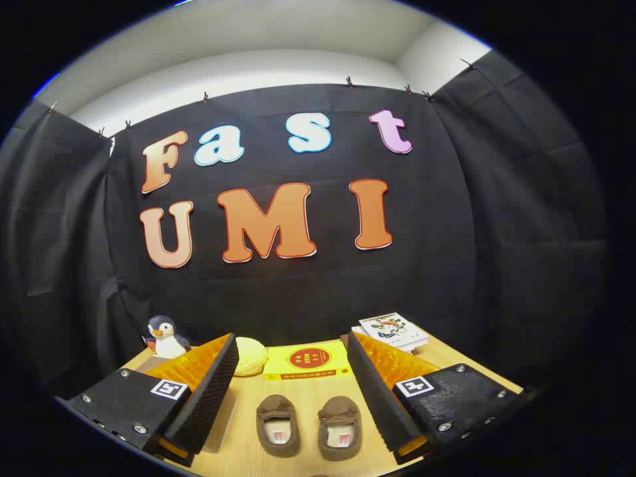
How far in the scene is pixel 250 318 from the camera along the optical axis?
2.542 ft

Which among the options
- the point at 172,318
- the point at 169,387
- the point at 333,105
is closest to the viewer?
the point at 169,387

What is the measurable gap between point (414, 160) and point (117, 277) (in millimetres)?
1569

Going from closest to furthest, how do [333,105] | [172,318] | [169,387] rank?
[169,387]
[172,318]
[333,105]

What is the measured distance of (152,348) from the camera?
49.0cm

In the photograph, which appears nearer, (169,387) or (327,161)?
(169,387)

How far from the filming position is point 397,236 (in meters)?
0.84

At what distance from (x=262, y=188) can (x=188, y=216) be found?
33.1cm

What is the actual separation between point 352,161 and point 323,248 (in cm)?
42.1

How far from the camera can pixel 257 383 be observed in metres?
0.45

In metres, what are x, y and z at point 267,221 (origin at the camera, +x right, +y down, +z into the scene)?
(-0.184, -0.072, 0.779)

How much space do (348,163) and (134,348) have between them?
4.714 feet

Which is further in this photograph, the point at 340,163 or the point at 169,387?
the point at 340,163

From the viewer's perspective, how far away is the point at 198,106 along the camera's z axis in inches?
31.72

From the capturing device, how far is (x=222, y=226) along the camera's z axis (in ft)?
2.53

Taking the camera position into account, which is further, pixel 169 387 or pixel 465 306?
pixel 465 306

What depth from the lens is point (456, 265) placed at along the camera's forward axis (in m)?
0.85

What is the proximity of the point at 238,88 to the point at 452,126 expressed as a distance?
1157 mm

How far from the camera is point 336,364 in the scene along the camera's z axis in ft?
1.66

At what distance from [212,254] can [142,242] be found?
0.40 meters

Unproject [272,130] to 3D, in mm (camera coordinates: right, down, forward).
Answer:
(-180, -533, 811)

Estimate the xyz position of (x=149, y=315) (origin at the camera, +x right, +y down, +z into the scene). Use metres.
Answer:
(-0.803, 0.425, 0.749)

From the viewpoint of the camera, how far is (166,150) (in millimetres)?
790
